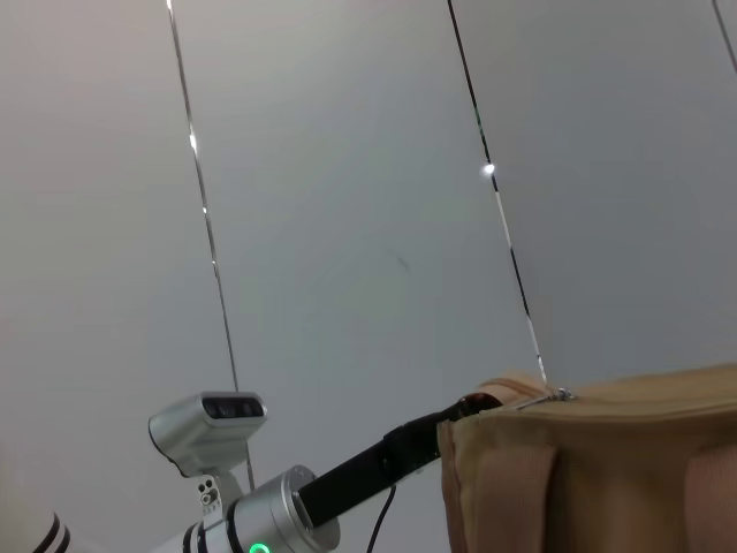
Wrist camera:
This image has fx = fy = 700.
* **the grey wall at (344,173) z distance from camera (meters):** 0.927
* **lens-to-spot at (686,139) distance (meters):** 0.722
* **camera-to-spot at (283,187) distance (meters):** 0.894
* **camera depth of the spot at (339,217) (meters):** 0.908
* **lens-to-spot at (663,283) distance (meters):** 0.757
* **the spot at (622,279) depth estimate (meters):** 0.806
